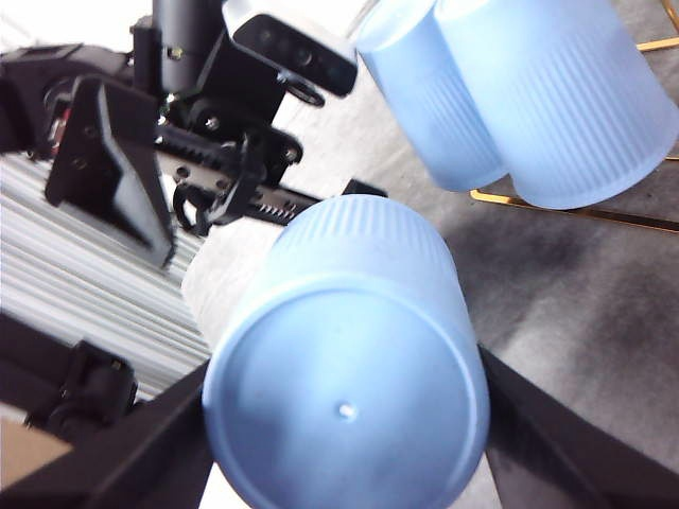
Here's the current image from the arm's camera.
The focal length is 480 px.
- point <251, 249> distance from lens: 66 cm
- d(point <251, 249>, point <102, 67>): 44 cm
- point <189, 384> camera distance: 10 cm
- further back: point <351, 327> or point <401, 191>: point <401, 191>
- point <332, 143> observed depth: 64 cm
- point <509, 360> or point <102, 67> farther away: point <509, 360>
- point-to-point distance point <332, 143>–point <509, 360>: 44 cm
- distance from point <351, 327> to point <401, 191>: 37 cm
